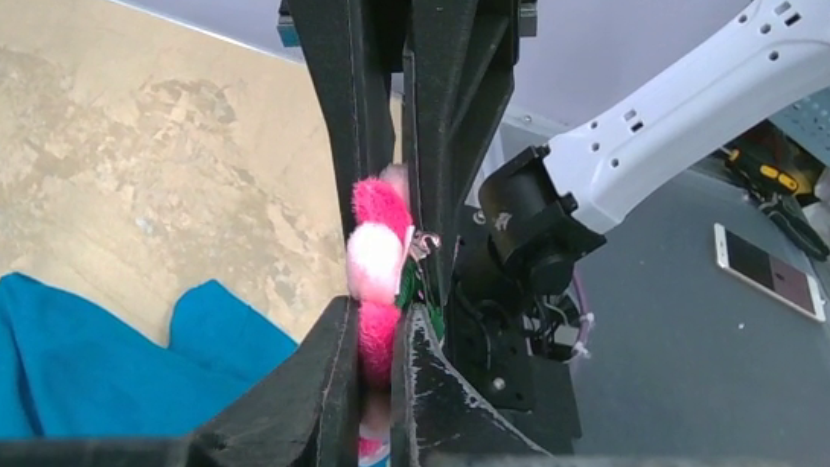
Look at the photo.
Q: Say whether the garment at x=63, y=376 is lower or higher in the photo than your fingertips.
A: Lower
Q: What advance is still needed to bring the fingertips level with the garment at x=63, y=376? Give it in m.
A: Approx. 0.069 meters
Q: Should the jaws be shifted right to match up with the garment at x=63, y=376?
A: No
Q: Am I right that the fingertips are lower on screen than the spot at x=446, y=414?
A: No
